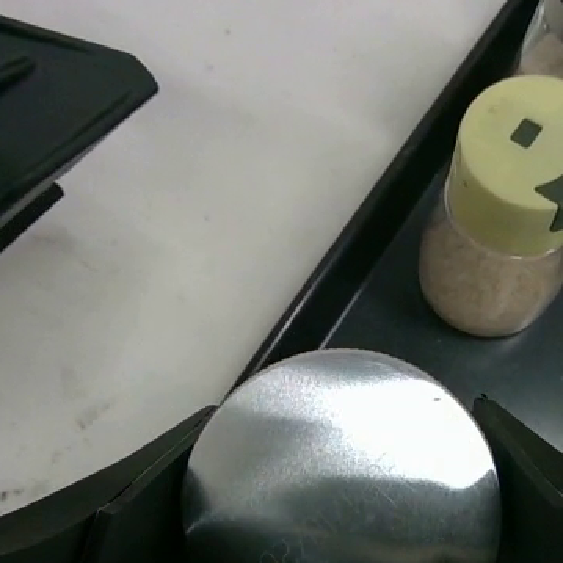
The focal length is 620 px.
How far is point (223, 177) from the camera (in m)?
0.303
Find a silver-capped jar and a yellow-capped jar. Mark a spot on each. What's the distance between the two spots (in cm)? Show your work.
Silver-capped jar: pixel (341, 519), depth ≈ 10.1 cm
Yellow-capped jar: pixel (513, 207), depth ≈ 17.7 cm
Offset in the image plane ≈ 8.1 cm
Depth offset = 17.7 - 10.1 = 7.6 cm
Total distance = √(offset in the image plane² + depth offset²) = √(8.1² + 7.6²) = 11.1 cm
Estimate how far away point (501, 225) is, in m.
0.187
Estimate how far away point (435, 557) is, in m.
0.101
